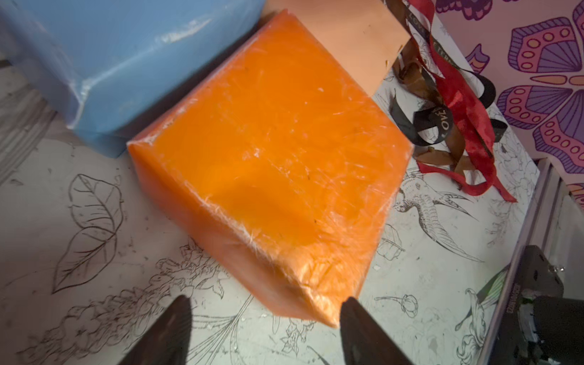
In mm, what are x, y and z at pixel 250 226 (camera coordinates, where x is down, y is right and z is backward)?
(19, -20, -109)

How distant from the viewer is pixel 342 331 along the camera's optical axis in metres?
0.104

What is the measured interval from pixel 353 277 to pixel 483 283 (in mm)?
278

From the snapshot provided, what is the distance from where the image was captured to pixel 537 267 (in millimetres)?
360

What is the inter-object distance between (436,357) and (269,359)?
17.7 cm

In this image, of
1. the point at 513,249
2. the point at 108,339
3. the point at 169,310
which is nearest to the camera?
the point at 169,310

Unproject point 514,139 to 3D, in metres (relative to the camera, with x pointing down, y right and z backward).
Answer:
(-0.071, 0.381, -0.456)

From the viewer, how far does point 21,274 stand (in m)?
0.119

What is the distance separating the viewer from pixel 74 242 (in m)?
0.133

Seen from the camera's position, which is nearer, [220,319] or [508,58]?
[220,319]

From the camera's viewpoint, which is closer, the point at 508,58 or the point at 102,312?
the point at 102,312

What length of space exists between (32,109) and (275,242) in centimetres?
17.4

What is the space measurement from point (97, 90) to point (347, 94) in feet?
0.450

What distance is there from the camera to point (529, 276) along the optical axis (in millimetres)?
347

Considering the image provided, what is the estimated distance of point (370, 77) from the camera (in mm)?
204

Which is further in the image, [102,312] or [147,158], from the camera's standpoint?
[102,312]

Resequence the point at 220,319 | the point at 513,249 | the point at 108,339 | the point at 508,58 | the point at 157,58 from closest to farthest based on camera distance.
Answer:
the point at 157,58 → the point at 108,339 → the point at 220,319 → the point at 513,249 → the point at 508,58

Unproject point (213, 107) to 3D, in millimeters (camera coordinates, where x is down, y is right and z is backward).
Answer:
(-34, -39, -113)

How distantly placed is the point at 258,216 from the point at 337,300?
56 millimetres

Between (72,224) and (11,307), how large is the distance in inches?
1.81

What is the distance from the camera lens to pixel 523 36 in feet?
1.398

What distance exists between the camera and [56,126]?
14.0 centimetres

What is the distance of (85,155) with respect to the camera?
0.475ft
